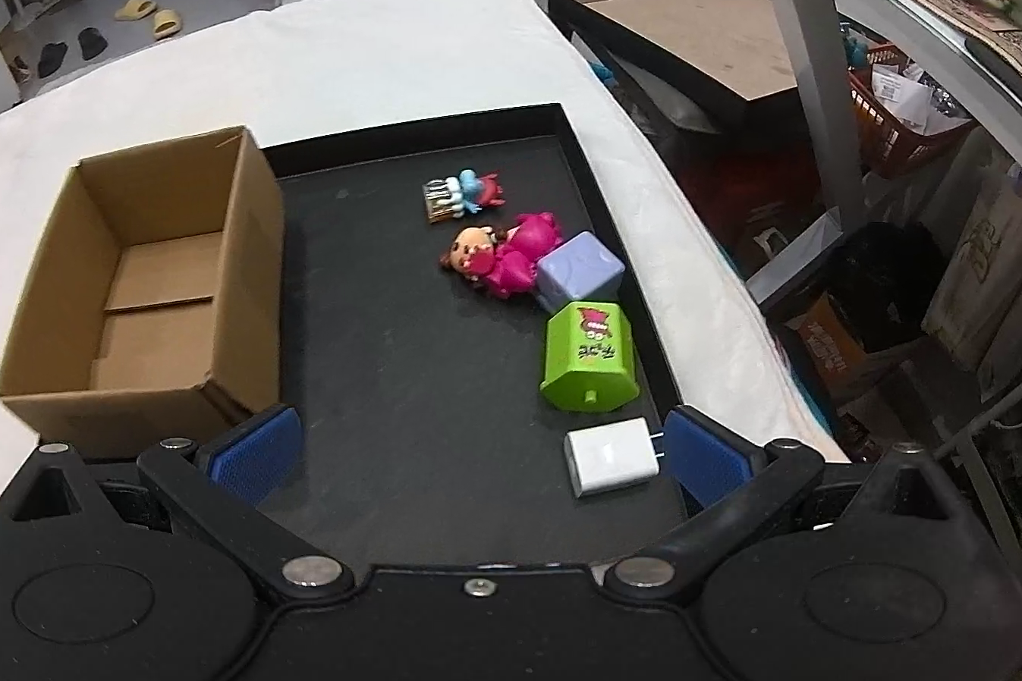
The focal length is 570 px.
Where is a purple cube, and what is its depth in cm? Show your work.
Position in the image: (580, 273)
Edge pixels: (536, 279), (621, 261)
Apparent size = sqrt((621 - 536)^2 + (279 - 261)^2) = 87 px
True size ≈ 5.4 cm
Distance from the camera = focal length * true size / apparent size = 570 * 5.4 / 87 = 35.4 cm
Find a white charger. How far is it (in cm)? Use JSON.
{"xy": [608, 455], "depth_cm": 29.9}
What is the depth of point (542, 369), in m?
0.35
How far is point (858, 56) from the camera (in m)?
0.38
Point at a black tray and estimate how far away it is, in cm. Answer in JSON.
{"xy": [404, 349], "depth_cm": 36.4}
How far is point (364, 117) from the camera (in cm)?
52.0
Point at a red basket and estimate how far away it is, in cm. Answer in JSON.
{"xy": [897, 129], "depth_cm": 42.1}
